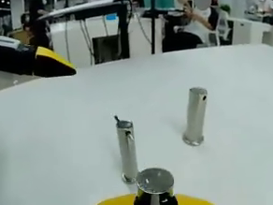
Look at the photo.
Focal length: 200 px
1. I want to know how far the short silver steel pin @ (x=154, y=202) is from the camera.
3.8 inches
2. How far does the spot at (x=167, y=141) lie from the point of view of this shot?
8.9 inches
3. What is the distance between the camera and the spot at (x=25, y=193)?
6.3 inches
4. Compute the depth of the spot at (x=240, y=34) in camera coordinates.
114.7 inches
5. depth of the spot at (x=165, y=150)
8.4 inches
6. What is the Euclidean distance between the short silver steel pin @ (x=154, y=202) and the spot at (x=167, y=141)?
5.2 inches
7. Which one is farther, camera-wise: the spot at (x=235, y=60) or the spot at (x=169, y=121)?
The spot at (x=235, y=60)
